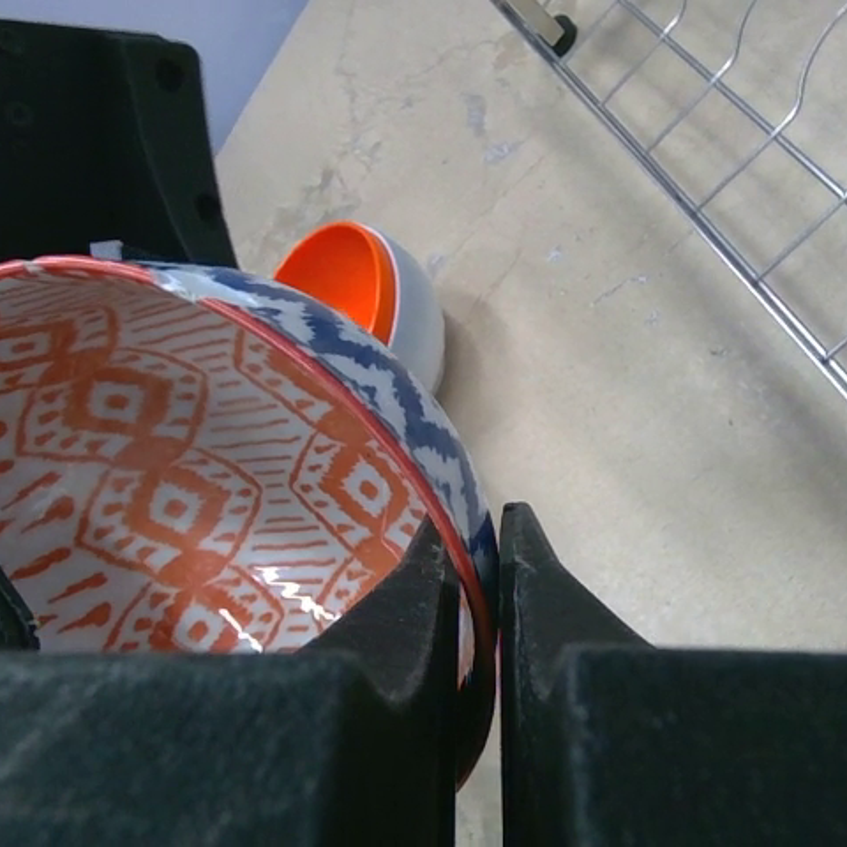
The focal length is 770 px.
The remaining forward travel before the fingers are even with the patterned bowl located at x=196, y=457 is 13 mm.
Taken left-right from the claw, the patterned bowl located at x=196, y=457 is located 58 mm to the left.
